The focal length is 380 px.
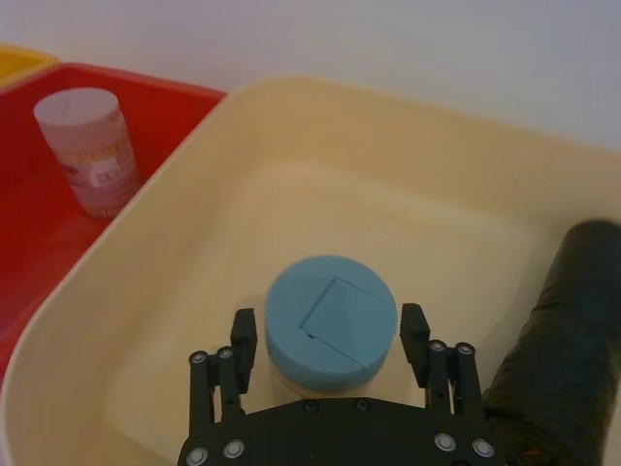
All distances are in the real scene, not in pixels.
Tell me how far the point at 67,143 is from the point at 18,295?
100 mm

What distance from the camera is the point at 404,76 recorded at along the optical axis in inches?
12.46

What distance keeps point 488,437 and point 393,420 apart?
25 mm

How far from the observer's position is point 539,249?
11.24 inches

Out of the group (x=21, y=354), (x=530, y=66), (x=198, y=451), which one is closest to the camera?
(x=198, y=451)

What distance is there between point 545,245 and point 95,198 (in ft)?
1.086

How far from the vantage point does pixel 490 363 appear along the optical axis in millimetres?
226

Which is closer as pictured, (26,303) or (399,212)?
(26,303)

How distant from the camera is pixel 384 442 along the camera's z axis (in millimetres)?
101

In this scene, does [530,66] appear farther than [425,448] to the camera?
Yes

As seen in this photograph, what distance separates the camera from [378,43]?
306 mm

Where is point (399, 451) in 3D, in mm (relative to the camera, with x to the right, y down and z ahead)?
(23, 57, 99)

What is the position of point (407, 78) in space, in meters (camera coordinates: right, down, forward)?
(0.079, -0.129, 0.317)

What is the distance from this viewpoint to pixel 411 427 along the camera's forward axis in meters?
0.105

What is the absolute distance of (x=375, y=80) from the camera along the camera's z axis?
0.326m

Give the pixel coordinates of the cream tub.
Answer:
[145,252]

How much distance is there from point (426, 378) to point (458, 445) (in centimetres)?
4.3

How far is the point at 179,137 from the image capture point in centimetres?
31.9

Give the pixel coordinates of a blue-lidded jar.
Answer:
[329, 320]
